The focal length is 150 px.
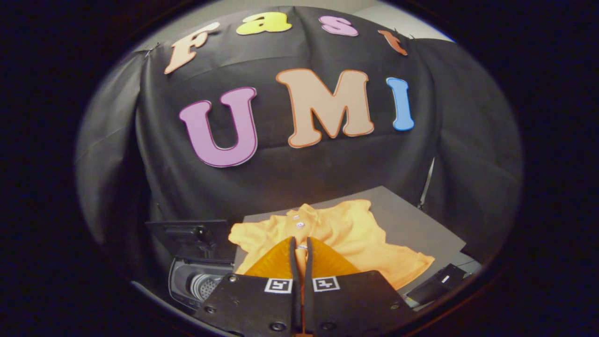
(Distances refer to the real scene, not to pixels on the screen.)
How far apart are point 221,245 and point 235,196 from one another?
251 mm

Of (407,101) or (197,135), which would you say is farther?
(407,101)

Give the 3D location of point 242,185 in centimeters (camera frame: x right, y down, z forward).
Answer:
(-23.0, 4.8, 54.4)

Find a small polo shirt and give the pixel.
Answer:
(337, 234)

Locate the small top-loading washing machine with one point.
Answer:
(198,281)

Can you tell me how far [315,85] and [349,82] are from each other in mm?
126

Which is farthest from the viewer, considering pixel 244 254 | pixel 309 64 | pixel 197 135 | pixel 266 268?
pixel 197 135

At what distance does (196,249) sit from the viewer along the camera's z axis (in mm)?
335

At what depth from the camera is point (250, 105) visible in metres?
0.406

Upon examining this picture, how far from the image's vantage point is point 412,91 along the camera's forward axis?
47.2cm

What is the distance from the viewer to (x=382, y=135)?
520 millimetres

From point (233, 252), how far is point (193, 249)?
14.6 centimetres

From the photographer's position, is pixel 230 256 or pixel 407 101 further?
pixel 407 101

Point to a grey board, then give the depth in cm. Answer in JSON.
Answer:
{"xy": [421, 224], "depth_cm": 20.7}

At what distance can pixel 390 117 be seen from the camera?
1.621ft

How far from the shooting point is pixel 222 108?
40.3 cm

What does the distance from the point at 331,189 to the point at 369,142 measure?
25.5 centimetres

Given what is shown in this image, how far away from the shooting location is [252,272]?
0.072 m

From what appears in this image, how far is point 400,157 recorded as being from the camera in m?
0.589

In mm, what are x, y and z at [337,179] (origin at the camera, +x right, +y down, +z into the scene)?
(131, 22, 574)
